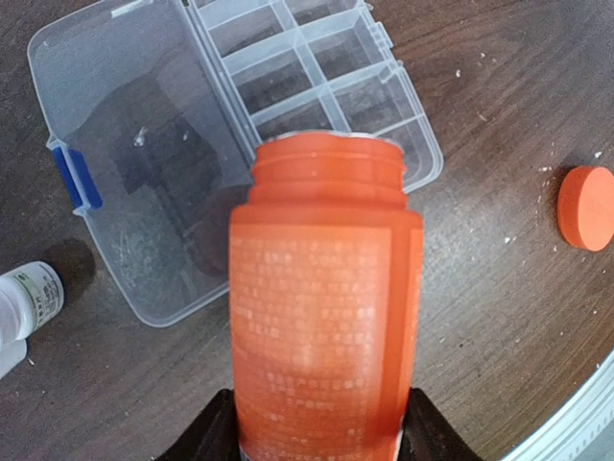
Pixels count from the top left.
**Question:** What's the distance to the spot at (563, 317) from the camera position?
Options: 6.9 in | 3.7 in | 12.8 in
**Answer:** 6.9 in

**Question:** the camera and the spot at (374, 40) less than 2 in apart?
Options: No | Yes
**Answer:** No

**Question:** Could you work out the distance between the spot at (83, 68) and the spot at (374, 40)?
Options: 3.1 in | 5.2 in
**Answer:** 5.2 in

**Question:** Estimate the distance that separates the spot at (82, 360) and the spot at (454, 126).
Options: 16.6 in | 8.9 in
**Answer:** 8.9 in

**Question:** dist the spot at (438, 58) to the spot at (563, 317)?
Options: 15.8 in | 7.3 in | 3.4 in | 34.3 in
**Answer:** 7.3 in

